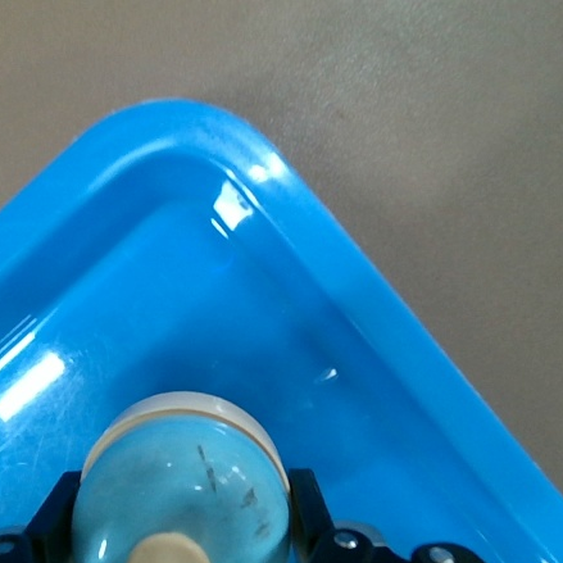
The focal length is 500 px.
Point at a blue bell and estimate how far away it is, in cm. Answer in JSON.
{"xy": [180, 505], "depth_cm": 12.1}
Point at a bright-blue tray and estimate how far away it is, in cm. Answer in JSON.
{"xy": [230, 141], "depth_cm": 12.9}
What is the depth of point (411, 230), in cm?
16.2
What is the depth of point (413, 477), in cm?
16.8
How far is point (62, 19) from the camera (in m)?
0.157
